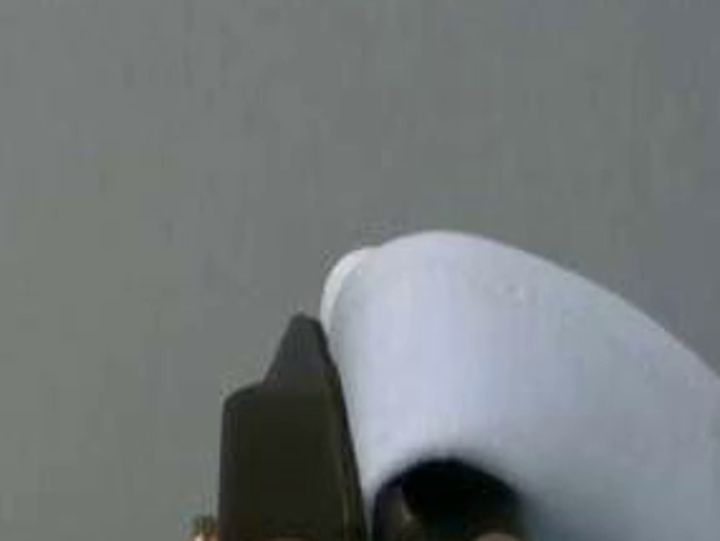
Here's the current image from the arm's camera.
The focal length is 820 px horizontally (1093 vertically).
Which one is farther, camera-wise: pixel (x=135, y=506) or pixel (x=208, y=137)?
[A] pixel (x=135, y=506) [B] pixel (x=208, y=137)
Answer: A
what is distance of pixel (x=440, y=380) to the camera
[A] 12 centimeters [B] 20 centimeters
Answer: A
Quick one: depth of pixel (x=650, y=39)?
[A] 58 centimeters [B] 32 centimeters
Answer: B
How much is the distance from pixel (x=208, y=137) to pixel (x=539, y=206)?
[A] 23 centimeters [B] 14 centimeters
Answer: B
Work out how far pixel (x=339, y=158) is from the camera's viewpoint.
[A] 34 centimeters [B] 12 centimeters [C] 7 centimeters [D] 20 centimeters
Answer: A
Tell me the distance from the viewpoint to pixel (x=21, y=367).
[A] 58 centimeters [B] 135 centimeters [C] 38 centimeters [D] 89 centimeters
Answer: C
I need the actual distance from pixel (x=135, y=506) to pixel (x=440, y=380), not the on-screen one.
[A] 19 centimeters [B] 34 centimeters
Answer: B
